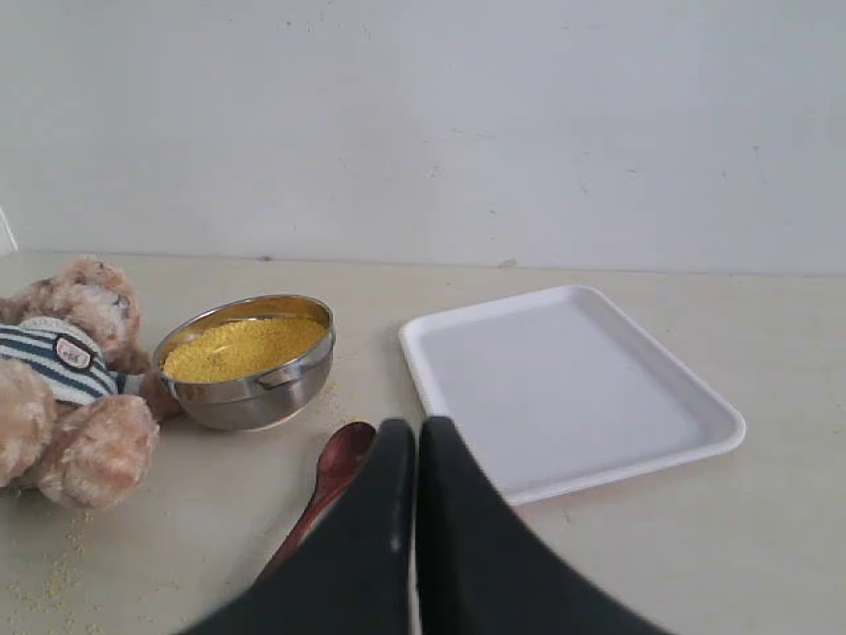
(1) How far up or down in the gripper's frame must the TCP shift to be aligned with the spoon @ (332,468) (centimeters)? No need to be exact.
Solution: down 20 cm
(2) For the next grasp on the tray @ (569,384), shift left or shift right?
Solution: right
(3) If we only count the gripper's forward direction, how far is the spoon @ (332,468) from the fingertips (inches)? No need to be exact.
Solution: 11 in
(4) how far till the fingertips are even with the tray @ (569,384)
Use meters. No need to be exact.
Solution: 0.35 m
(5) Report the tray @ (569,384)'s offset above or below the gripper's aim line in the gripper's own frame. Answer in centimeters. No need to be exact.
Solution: down 17 cm
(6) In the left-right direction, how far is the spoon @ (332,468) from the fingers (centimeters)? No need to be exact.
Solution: left 6 cm
